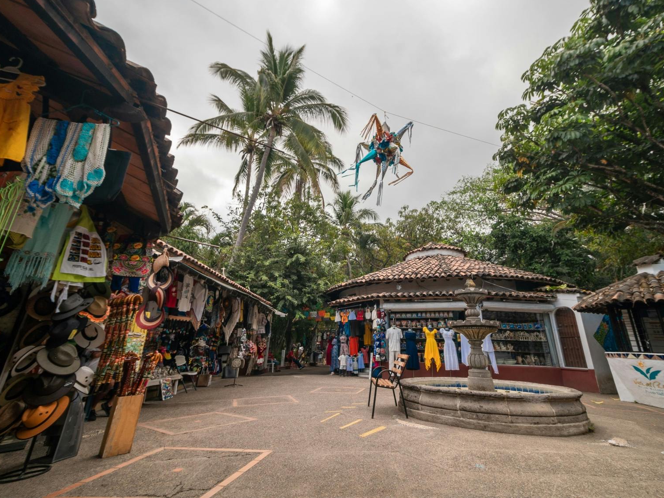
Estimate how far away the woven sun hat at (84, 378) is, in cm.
370.9
